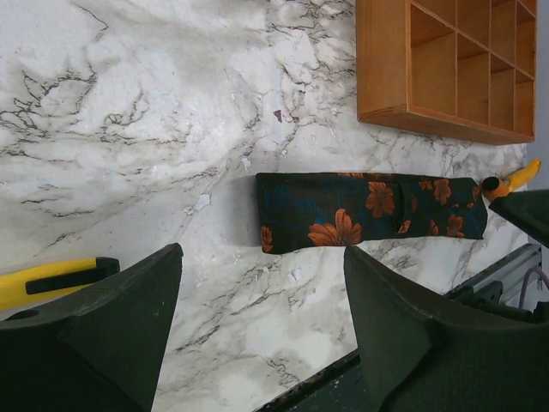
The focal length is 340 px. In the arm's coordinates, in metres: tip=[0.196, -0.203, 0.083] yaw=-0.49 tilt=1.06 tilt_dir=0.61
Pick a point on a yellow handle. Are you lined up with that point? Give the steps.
Yellow handle: at (14, 295)
Where the gripper would land if lowered straight down: (191, 242)
Gap right in the picture ≈ -0.087 m
Gap up in the picture ≈ -0.018 m
Picture right, in the arm's axes = (cos(yaw), sin(yaw)) = (cos(-0.49), sin(-0.49)) = (0.882, -0.471)
Picture up, in the arm's axes = (-sin(yaw), cos(yaw)) = (0.471, 0.882)
Move = gap right · picture right + gap up · picture up = -0.087 · (0.882, -0.471) + (-0.018) · (0.471, 0.882) = (-0.085, 0.025) m
Target = tip + move = (0.196, -0.203) + (-0.085, 0.025) = (0.111, -0.178) m
Length of the move = √((-0.085)² + 0.025²) = 0.089 m
Lined up (within 0.02 m)? 0.089 ≥ 0.02, so no
